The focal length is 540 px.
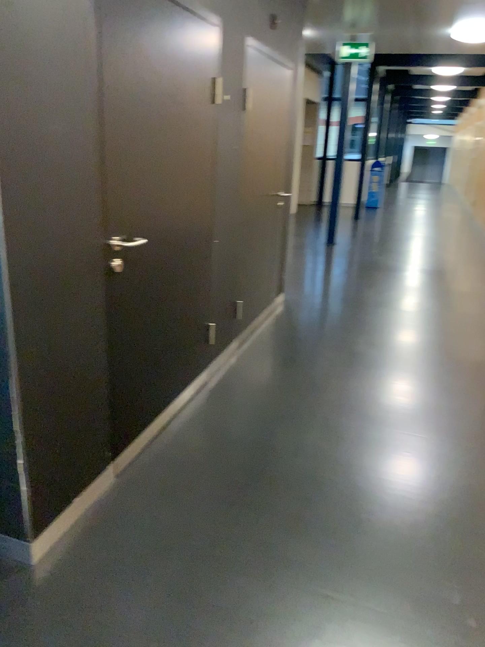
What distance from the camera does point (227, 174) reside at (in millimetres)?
3094

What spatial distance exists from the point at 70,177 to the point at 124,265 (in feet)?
1.60

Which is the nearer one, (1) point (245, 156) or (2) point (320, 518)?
(2) point (320, 518)

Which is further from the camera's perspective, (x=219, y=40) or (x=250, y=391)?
(x=250, y=391)

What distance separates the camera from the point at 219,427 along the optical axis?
110 inches

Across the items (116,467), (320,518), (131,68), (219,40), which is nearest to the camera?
(131,68)

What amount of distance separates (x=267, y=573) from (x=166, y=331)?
1.22m

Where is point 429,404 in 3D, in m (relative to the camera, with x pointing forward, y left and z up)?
(3.12, -1.09, -0.51)

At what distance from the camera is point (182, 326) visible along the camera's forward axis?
9.20 ft

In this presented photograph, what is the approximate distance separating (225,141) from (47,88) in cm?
153

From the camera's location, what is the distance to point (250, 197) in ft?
11.9

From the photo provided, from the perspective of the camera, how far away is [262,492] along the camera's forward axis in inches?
89.4

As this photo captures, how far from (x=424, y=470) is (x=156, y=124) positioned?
6.38 ft

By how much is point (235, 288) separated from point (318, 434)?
127 cm

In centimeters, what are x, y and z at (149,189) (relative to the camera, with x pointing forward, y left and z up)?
(226, 39, 54)

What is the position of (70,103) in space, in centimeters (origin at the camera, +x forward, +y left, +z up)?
(168, 53, 67)

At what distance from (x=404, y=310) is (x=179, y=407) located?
2.66m

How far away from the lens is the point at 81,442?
2.01m

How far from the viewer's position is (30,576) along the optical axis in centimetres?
178

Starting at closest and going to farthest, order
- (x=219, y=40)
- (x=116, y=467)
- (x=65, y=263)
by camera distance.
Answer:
1. (x=65, y=263)
2. (x=116, y=467)
3. (x=219, y=40)

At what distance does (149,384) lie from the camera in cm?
252

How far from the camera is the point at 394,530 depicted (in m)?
2.07
